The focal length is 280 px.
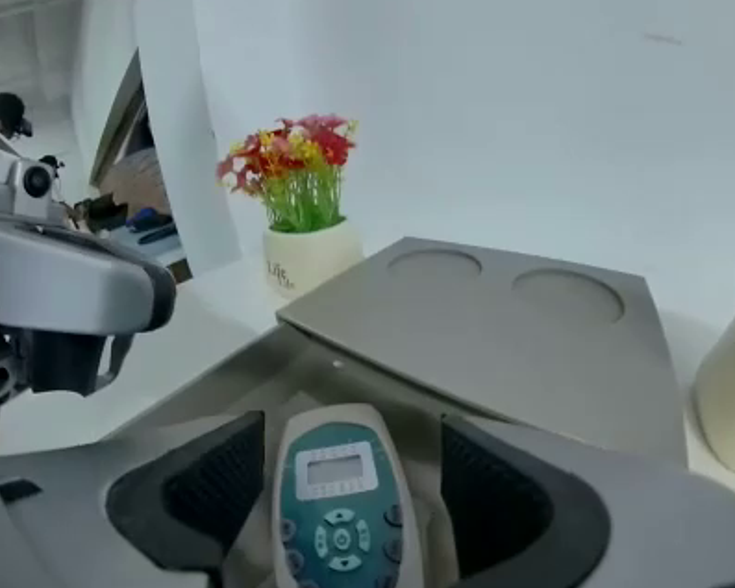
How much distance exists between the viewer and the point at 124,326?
0.244ft

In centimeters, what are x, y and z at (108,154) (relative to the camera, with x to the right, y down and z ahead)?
(-228.8, -122.3, 172.9)

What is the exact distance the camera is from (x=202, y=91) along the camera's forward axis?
34.6 cm

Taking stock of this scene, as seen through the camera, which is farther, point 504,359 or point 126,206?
point 126,206

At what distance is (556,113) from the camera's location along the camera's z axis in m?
0.27

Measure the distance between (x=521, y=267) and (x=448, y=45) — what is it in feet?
1.05

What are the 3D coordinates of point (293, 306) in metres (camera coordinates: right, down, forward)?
(-0.056, 0.009, 0.207)

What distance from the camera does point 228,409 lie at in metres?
0.18

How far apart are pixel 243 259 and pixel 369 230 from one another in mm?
233

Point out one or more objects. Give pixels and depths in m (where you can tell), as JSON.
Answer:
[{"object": "remote", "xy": [343, 551]}, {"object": "lid", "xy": [495, 337], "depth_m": 0.156}]

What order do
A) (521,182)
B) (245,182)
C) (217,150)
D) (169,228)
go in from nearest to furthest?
(245,182), (521,182), (217,150), (169,228)

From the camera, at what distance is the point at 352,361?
0.552 feet

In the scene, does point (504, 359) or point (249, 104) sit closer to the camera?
point (504, 359)

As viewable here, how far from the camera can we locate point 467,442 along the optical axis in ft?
0.24

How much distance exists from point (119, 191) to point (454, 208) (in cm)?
265.2

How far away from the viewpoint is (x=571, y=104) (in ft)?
0.82

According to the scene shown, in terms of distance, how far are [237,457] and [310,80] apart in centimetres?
58.5

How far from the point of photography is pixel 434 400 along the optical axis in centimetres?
13.7
